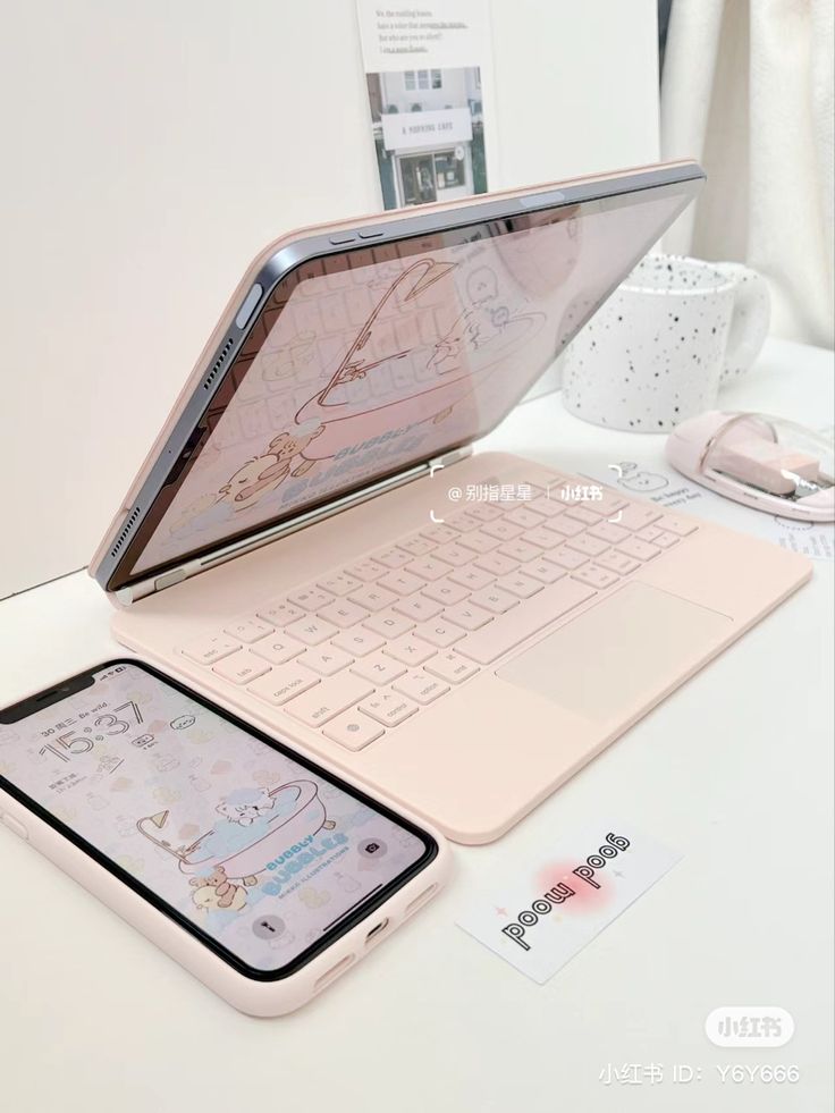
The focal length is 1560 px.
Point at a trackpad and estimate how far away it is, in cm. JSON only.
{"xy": [620, 652], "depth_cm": 59.4}
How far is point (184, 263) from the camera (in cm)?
65.9
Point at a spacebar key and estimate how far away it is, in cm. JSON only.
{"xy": [522, 622], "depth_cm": 60.9}
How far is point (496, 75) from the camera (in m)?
0.767
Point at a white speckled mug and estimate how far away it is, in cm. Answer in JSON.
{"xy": [665, 344], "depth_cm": 77.7}
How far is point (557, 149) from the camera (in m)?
0.815
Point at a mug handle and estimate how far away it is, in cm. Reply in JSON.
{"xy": [745, 319], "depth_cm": 83.8}
